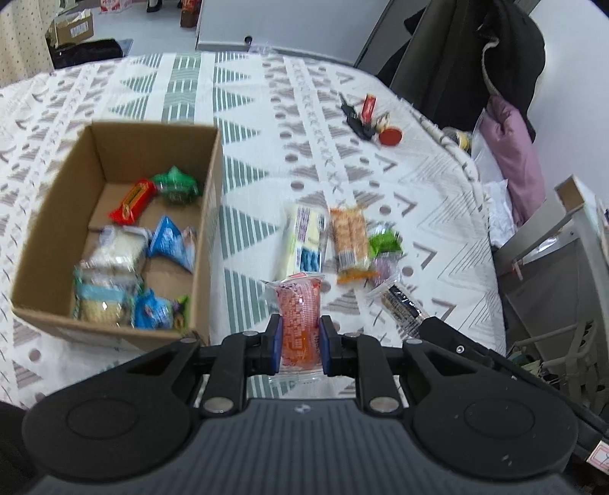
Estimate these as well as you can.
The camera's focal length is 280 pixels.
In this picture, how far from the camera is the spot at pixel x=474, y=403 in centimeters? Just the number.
5.3
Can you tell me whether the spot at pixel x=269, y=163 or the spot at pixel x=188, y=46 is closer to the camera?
spot at pixel x=269, y=163
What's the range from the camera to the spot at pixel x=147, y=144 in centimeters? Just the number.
24.6
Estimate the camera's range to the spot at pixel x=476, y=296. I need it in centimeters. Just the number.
35.4
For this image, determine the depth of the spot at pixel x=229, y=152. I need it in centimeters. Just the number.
35.7
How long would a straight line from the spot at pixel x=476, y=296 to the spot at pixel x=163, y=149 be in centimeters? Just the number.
44.5
